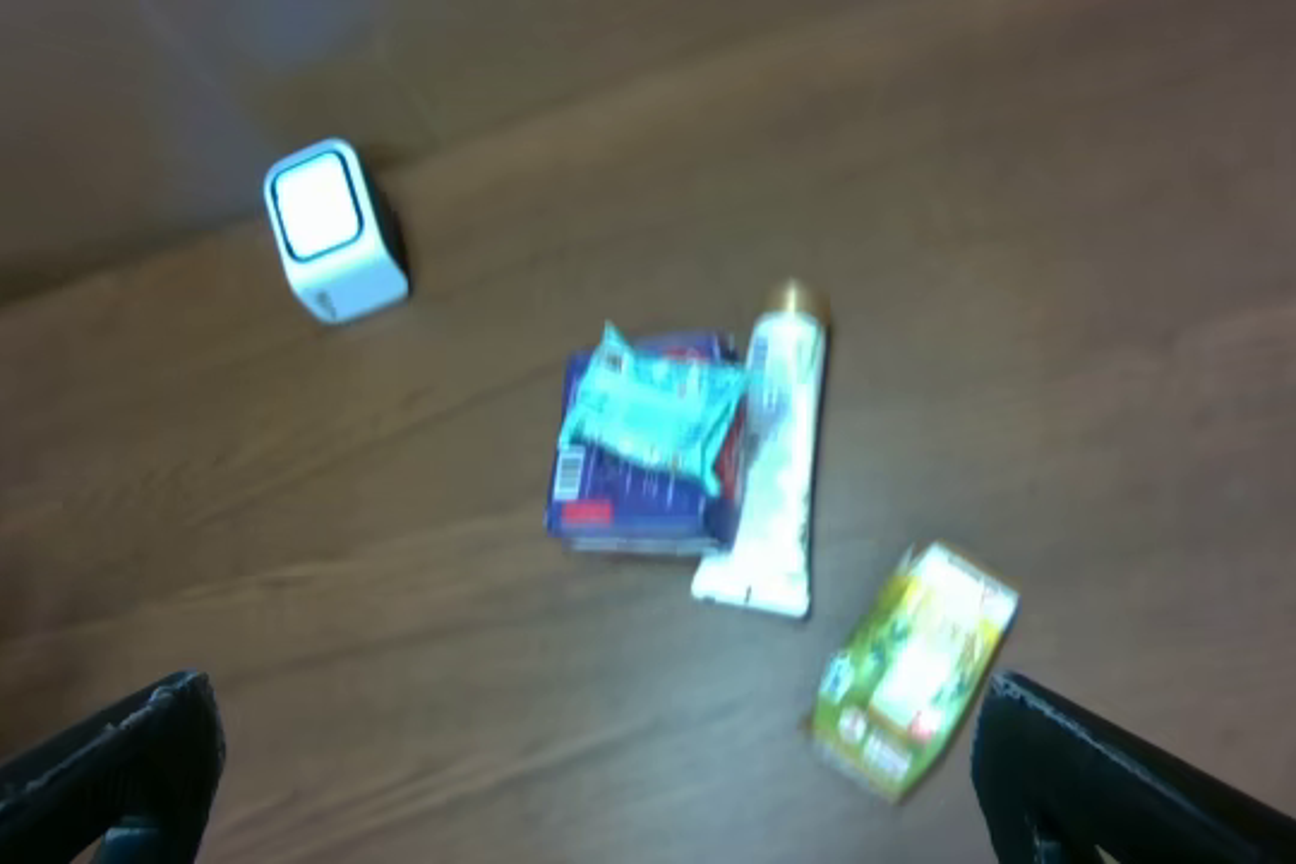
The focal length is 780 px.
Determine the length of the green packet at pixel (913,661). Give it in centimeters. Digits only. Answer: 13.4
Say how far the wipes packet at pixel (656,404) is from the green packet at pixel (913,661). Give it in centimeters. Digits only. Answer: 20.3
